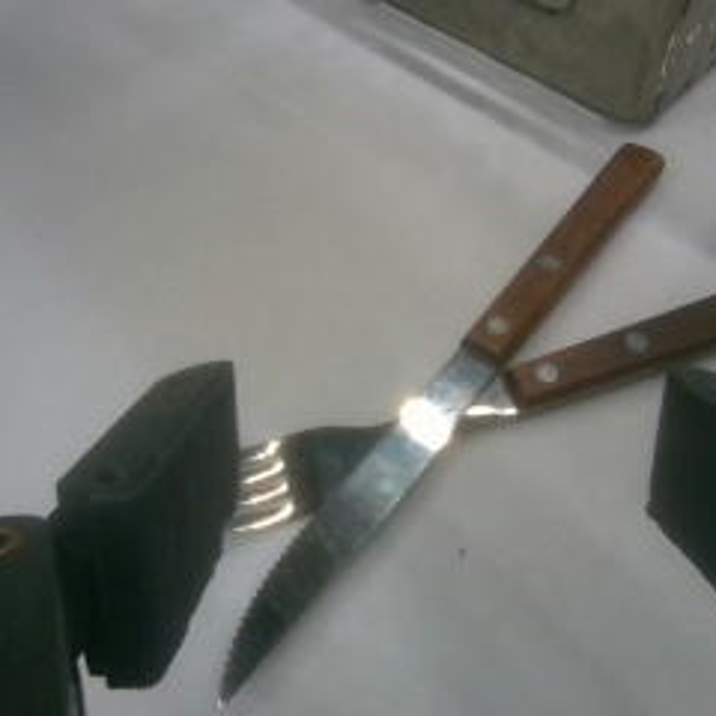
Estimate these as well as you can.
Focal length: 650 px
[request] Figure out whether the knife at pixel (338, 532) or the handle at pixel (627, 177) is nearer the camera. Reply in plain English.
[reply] Measured from the camera, the closer of the handle at pixel (627, 177) and the knife at pixel (338, 532) is the knife.
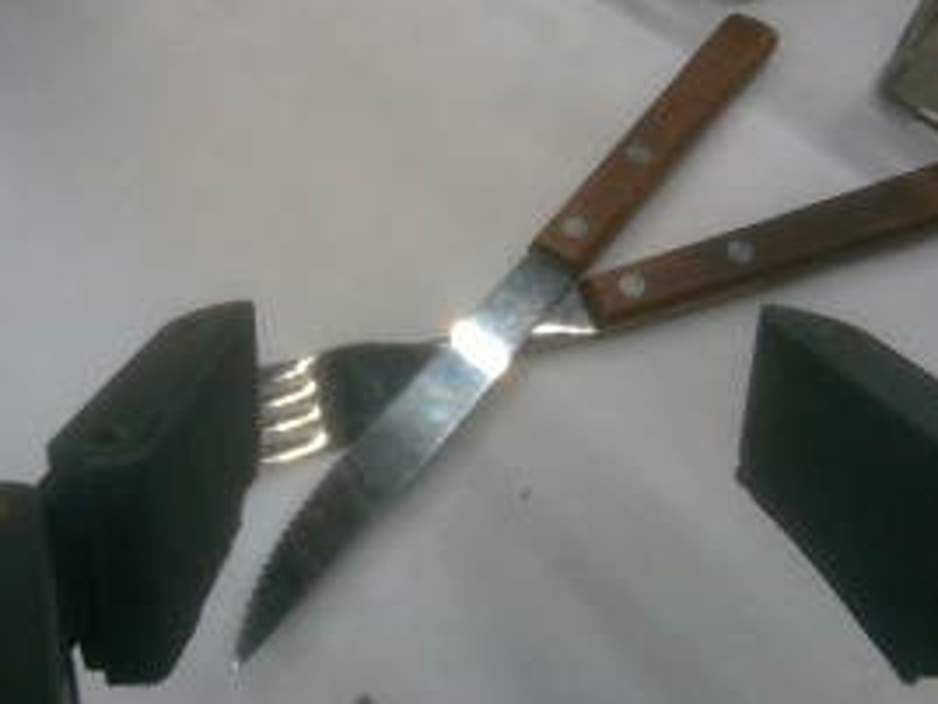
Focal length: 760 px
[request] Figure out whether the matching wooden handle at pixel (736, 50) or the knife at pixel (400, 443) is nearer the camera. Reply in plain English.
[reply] Measured from the camera, the closer of the knife at pixel (400, 443) and the matching wooden handle at pixel (736, 50) is the knife.
